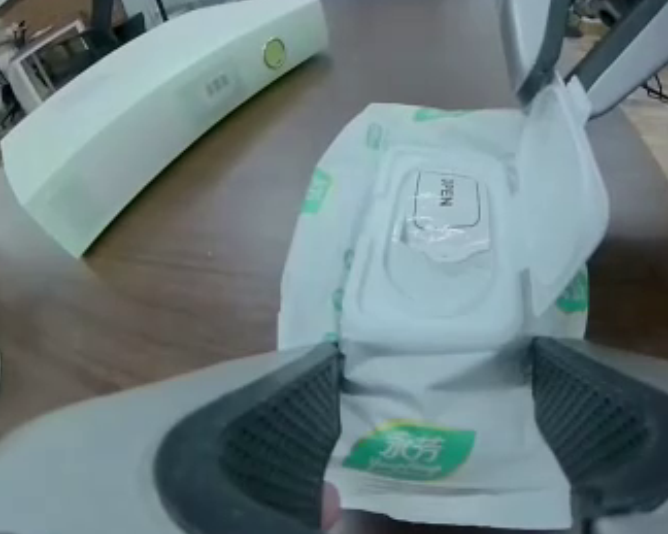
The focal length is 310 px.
**What's the camera depth reading for the spot at pixel [299, 473]?
A: 4 cm B: 9 cm C: 2 cm**
B

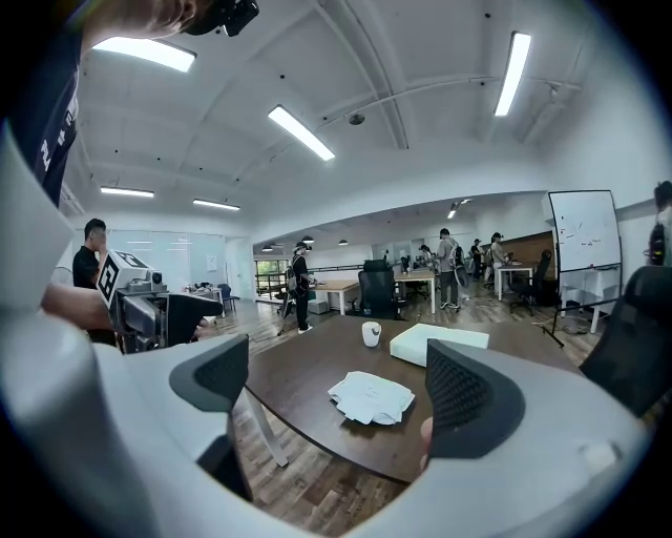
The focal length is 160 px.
**What's the camera depth reading for the spot at pixel [403, 401]?
A: 30 cm B: 12 cm C: 19 cm**
A

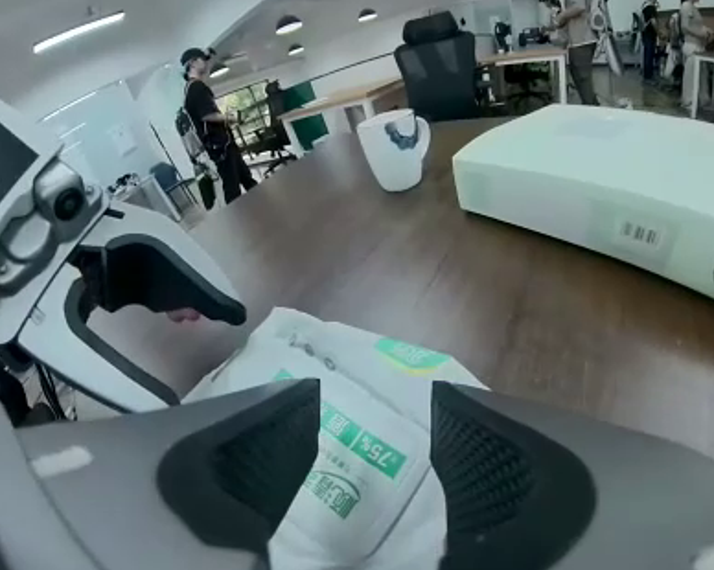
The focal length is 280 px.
**What's the camera depth reading for the spot at pixel [348, 72]?
A: 131 cm B: 267 cm**
B

